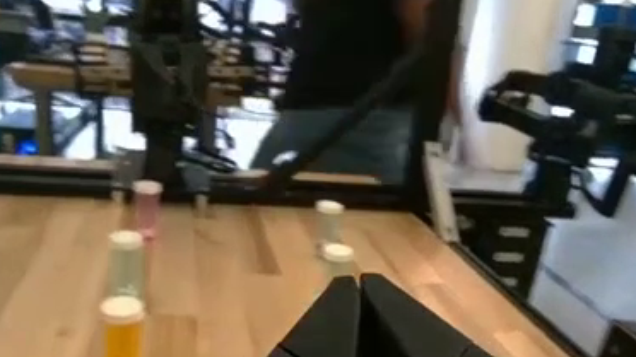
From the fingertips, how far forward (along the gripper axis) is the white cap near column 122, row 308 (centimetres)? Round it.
Approximately 21 centimetres.

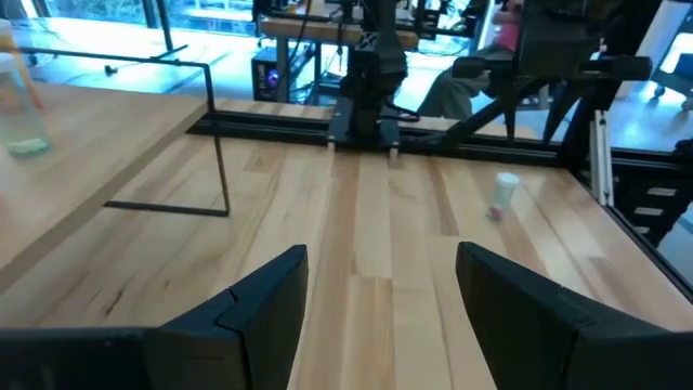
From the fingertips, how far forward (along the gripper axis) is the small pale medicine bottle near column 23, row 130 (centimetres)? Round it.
Approximately 14 centimetres.

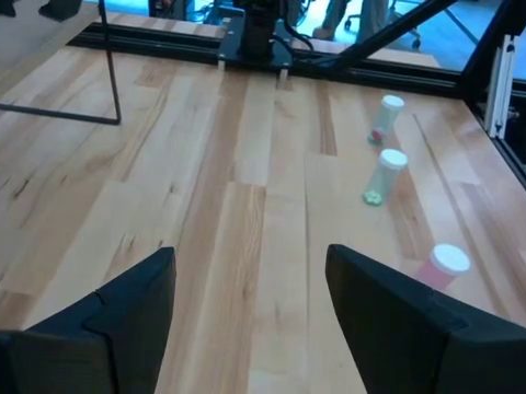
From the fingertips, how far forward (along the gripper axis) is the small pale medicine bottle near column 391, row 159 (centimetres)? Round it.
Approximately 26 centimetres.

